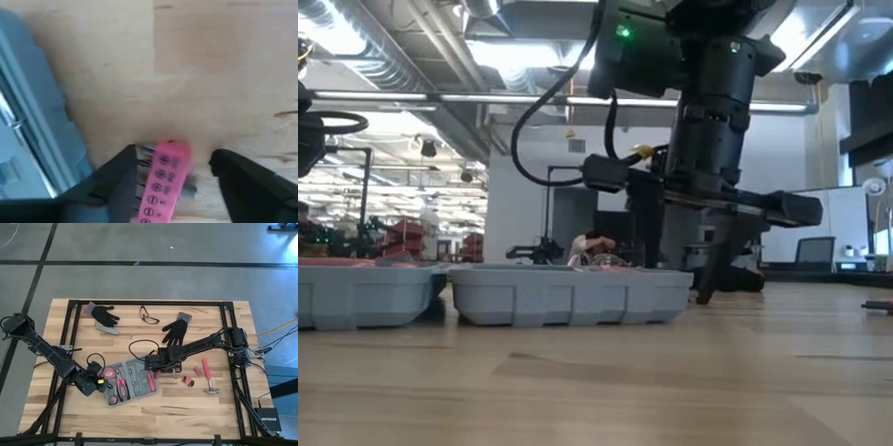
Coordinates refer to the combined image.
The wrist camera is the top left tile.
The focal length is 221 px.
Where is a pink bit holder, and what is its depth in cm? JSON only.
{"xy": [163, 183], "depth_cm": 11.3}
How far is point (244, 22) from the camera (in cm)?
8.8
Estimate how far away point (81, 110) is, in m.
0.116
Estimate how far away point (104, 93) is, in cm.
11.0
